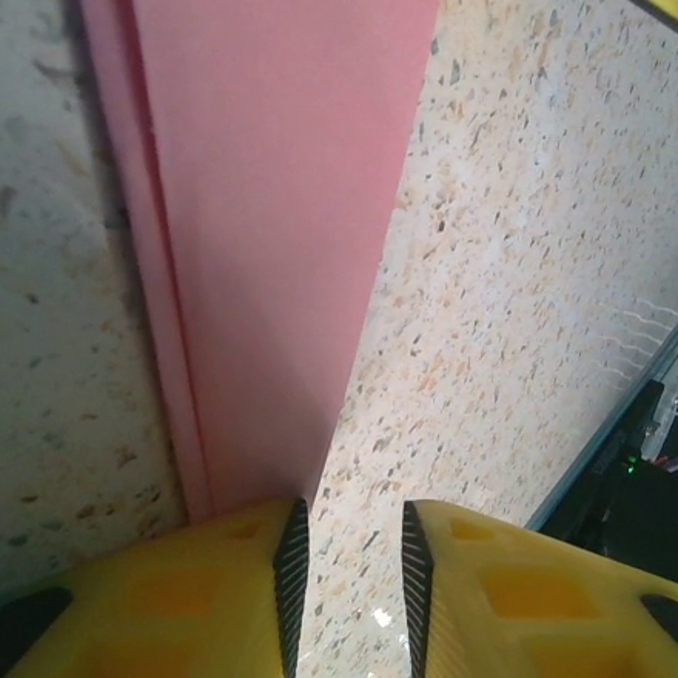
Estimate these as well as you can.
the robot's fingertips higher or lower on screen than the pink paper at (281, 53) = Lower.
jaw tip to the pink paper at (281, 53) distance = 6.9 centimeters.
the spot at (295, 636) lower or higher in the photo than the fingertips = Lower.
